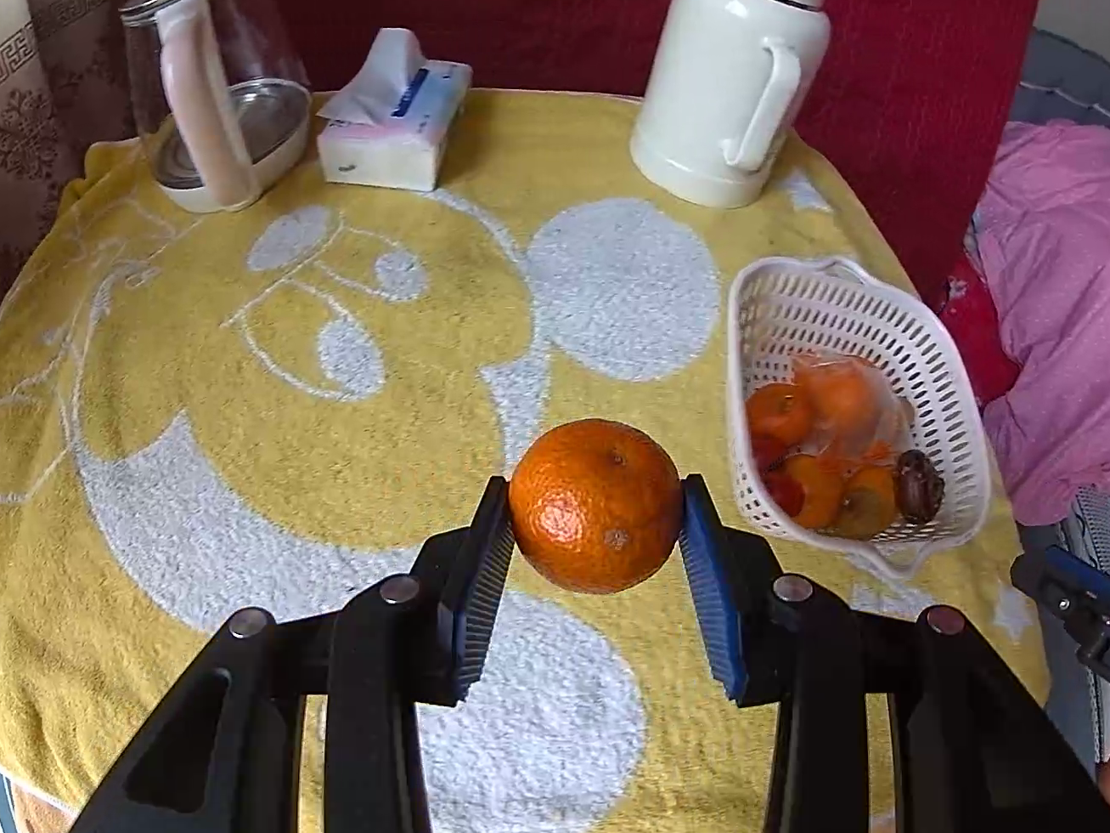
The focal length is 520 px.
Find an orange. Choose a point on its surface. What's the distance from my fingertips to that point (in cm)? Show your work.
Where the fingertips would meet: at (594, 492), depth ≈ 13.1 cm
Orange: at (598, 507), depth ≈ 10.0 cm
Forward = object depth - fingertip depth = 10.0 - 13.1 = -3.1 cm
Right of the fingertips ≈ 0.1 cm
Down from the fingertips ≈ -0.5 cm
Distance = √(forward² + right² + down²) = √((-3.1)² + 0.1² + (-0.5)²) = 3.1 cm
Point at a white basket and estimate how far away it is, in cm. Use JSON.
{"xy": [786, 307], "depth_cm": 29.9}
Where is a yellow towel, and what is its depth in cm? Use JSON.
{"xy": [225, 410], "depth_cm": 24.3}
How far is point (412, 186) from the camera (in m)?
0.36
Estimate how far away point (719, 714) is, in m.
0.21
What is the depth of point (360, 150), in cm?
32.8
